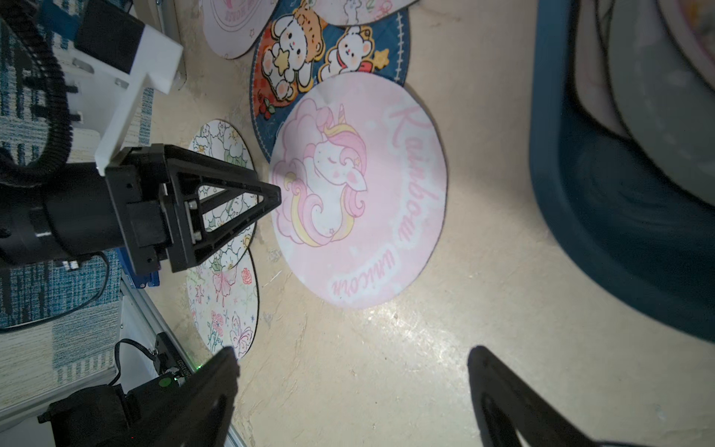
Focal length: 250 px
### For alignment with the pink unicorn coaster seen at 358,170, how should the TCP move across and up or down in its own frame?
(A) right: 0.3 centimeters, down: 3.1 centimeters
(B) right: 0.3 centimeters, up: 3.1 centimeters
(B) right: 0.3 centimeters, up: 3.1 centimeters

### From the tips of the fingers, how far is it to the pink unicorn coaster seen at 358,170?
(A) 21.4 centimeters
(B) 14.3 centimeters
(B) 14.3 centimeters

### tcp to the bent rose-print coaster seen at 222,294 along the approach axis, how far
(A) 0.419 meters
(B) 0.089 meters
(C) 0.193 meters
(C) 0.193 meters

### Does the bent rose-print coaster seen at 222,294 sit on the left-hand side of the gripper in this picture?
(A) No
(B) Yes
(B) Yes

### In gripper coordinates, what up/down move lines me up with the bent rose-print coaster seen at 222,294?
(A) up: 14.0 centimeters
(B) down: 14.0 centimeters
(B) down: 14.0 centimeters

